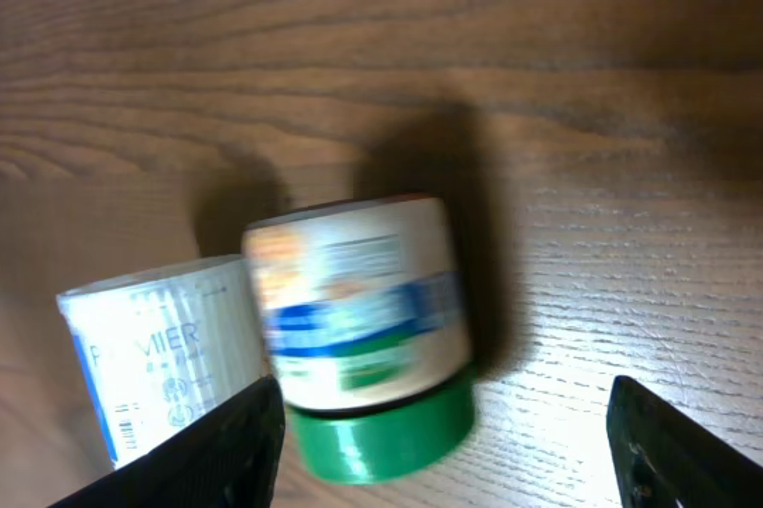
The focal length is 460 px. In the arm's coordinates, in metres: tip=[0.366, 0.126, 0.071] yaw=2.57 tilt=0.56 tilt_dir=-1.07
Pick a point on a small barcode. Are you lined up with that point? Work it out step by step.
Small barcode: at (125, 424)
Going straight down, the gripper lands at: (550, 314)
Offset right in the picture ≈ -0.150 m
Offset up in the picture ≈ -0.049 m
Picture right, in the arm's axes = (cos(yaw), sin(yaw)) = (cos(2.57), sin(2.57)) = (-0.841, 0.541)
Picture up, in the arm's axes = (-sin(yaw), cos(yaw)) = (-0.541, -0.841)
Move = offset right · picture right + offset up · picture up = -0.150 · (-0.841, 0.541) + (-0.049) · (-0.541, -0.841) = (0.153, -0.040) m
New position = tip + move = (0.366, 0.126) + (0.153, -0.040) = (0.519, 0.086) m
Length of the move = √(0.153² + (-0.040)²) = 0.158 m
Lined up (within 0.02 m)? 0.158 ≥ 0.02, so no
